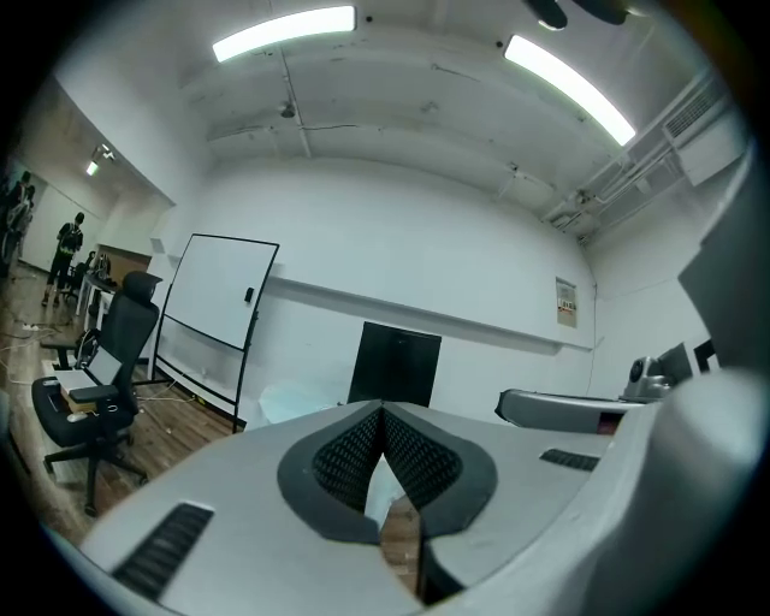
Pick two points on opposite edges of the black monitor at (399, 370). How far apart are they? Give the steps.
Actual size: about 39.6 cm
Endpoints: (355, 361), (433, 377)
Size in pixels = sqrt((433 - 355)^2 + (377 - 361)^2) = 80 px
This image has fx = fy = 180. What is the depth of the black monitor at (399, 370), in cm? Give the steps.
Depth = focal length * actual size / size in pixels = 180 * 39.6 / 80 = 89.1 cm
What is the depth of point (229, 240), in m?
1.295
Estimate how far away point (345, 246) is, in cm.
149.8
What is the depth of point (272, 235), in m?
1.491
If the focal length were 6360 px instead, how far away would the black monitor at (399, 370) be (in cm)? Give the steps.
Depth = focal length * actual size / size in pixels = 6360 * 39.6 / 80 = 3148.2 cm
